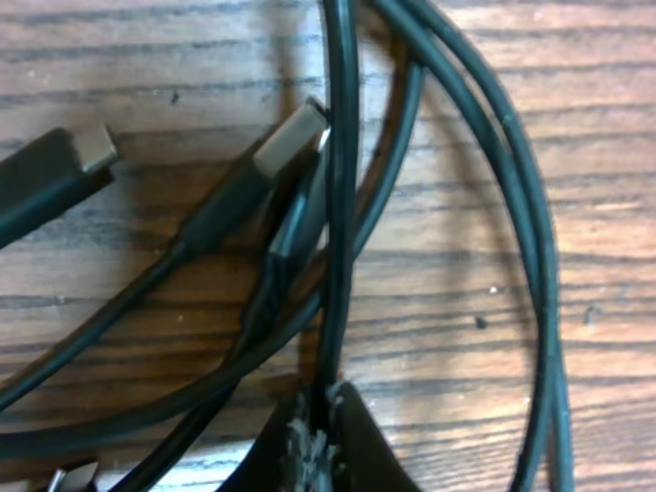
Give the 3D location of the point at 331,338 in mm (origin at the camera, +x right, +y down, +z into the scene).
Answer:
(1, 19, 93)

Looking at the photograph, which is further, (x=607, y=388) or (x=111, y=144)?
(x=607, y=388)

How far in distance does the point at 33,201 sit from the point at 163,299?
0.092 feet

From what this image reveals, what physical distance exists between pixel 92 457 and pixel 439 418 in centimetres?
7.6

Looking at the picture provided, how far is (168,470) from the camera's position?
9.2 cm

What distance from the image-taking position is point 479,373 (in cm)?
10.6

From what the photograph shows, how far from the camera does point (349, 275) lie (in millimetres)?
91

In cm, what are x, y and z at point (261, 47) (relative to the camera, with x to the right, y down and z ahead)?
(-1.2, -3.7, 8.3)

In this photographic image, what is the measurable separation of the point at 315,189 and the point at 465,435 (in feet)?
0.232

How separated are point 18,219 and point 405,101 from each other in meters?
0.073

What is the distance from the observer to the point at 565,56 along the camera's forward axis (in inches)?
3.82

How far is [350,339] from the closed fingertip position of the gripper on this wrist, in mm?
15

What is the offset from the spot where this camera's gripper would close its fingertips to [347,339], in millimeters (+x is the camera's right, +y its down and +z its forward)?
(5, -14, 2)

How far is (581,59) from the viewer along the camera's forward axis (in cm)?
9.8

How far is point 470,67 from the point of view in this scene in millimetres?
91

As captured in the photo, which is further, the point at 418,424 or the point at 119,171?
the point at 418,424

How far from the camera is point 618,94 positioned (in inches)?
4.00

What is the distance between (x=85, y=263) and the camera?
0.083 meters

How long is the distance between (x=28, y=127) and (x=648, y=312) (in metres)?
0.146

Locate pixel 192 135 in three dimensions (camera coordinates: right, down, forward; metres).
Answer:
(-0.026, -0.021, 0.083)

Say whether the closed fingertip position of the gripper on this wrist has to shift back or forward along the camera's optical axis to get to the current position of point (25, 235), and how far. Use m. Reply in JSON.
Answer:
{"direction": "back", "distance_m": 0.017}

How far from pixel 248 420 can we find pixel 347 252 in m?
0.042

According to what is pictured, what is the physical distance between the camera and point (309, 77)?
0.086m

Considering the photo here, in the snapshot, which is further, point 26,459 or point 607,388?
point 607,388

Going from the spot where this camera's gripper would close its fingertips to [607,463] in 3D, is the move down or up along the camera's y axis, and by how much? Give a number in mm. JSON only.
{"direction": "down", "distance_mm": 25}
